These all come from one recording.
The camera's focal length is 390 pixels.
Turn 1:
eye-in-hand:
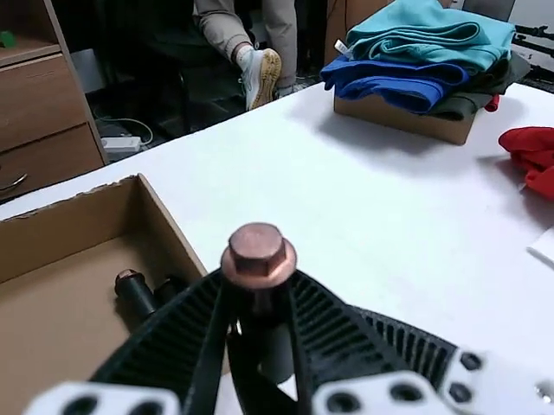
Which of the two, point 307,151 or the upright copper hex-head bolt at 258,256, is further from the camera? point 307,151
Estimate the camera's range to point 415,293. roughly 269 millimetres
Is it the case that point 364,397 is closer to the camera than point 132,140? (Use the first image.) yes
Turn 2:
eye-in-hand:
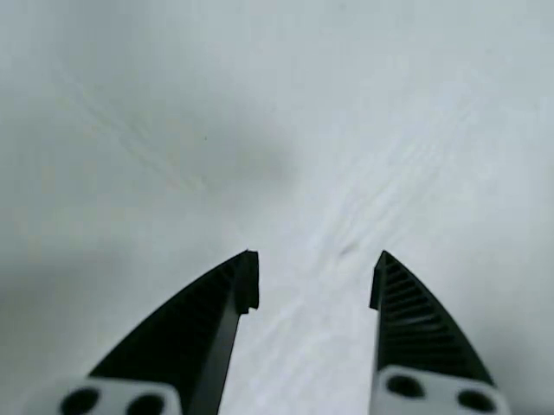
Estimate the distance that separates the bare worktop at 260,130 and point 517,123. roughly 129 millimetres
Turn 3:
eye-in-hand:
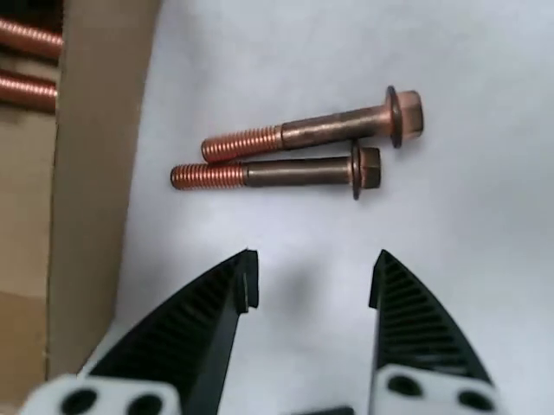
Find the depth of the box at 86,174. roughly 110 millimetres
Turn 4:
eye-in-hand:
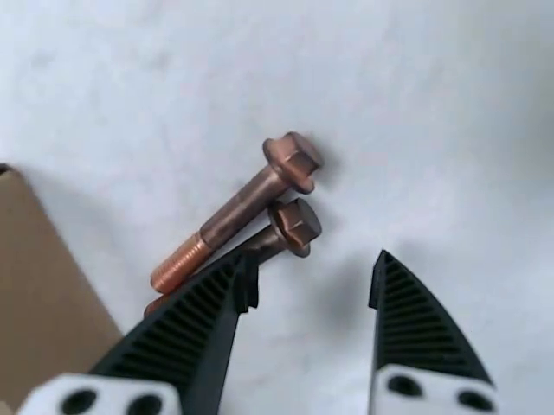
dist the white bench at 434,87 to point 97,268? roughly 126 millimetres
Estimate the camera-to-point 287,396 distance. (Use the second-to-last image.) roughly 185 millimetres
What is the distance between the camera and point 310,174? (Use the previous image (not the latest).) roughly 130 millimetres
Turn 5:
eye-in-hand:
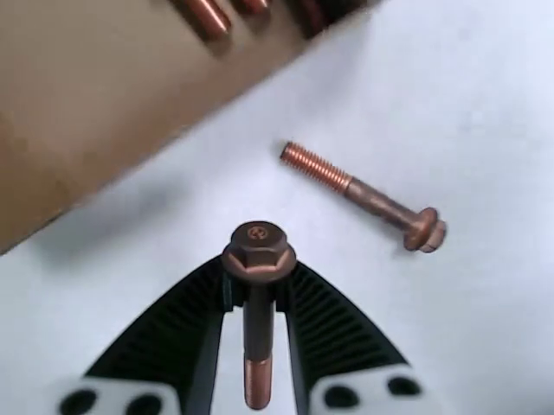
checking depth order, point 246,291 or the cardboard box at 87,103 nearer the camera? point 246,291
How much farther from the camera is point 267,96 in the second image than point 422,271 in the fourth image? 29 millimetres
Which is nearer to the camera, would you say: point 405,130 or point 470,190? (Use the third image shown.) point 405,130
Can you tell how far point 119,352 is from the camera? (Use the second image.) roughly 87 millimetres
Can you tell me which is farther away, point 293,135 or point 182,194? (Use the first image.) point 293,135
